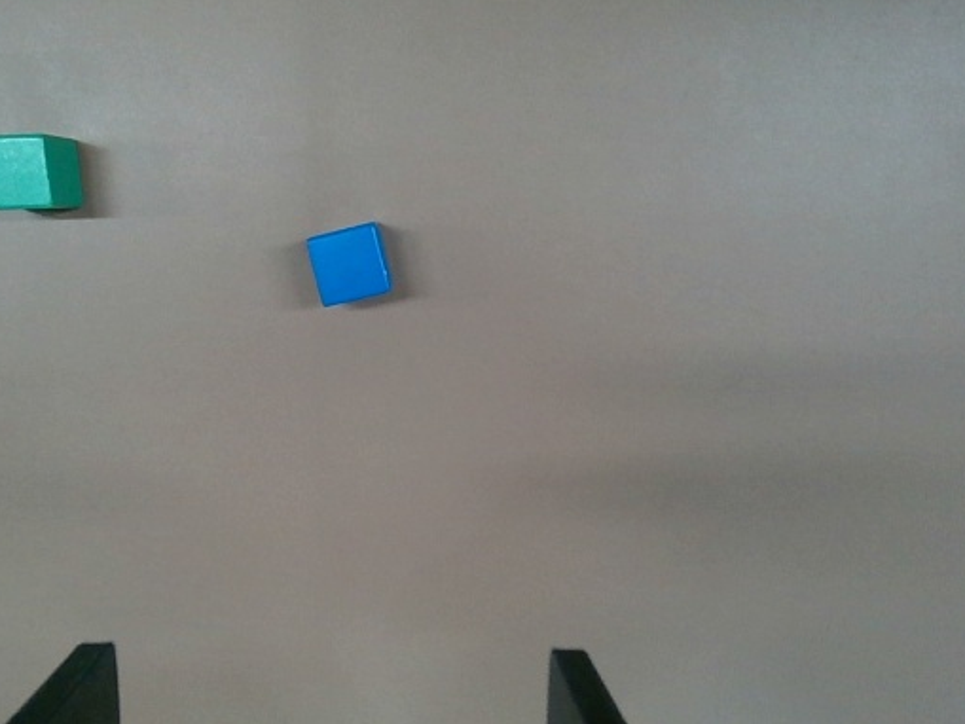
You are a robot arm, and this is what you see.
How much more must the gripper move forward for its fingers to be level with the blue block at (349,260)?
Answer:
36.4 cm
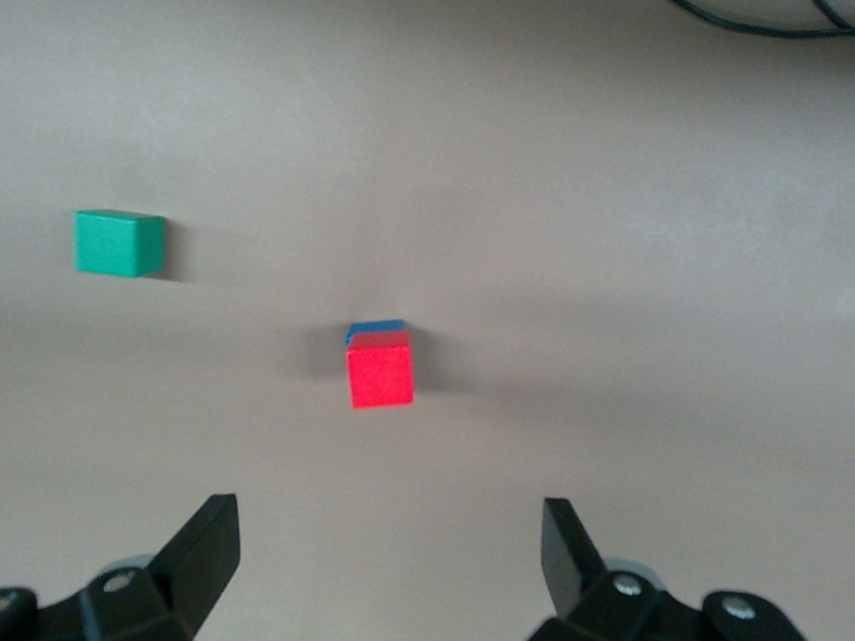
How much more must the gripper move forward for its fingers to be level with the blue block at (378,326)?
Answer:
31.1 cm
